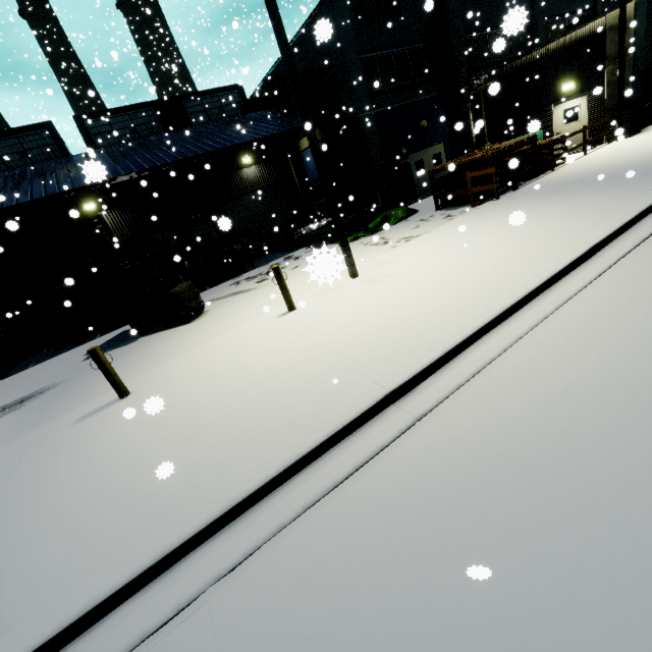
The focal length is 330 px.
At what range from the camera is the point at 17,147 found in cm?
1825

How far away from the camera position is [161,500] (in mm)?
3602

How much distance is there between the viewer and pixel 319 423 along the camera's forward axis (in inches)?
152

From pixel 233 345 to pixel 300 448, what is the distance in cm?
419

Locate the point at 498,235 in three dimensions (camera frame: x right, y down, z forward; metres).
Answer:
(4.32, -2.25, 8.15)

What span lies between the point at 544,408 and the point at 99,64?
12.6 metres

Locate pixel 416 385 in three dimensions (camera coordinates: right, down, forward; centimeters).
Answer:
(118, 78, 425)

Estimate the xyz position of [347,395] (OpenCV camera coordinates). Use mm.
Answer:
(284, 905, 4227)

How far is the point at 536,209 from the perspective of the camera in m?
9.17

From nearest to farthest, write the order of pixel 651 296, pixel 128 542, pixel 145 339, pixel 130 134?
pixel 128 542 < pixel 651 296 < pixel 145 339 < pixel 130 134

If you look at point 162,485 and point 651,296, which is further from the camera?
point 651,296

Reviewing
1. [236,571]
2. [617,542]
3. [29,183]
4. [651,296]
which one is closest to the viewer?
[617,542]

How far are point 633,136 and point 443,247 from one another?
45.2ft

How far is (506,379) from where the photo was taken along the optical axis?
393cm

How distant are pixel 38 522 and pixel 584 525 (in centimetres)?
569

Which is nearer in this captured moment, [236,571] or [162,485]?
[236,571]

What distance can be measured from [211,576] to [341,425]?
1.81 metres

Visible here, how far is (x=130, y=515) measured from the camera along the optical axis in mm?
3543

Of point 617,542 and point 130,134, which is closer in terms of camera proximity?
point 617,542

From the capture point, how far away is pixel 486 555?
7.82 feet

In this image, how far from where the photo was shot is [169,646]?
2.54 meters

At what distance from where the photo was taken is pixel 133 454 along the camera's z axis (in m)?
4.61

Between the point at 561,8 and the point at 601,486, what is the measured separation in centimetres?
3431
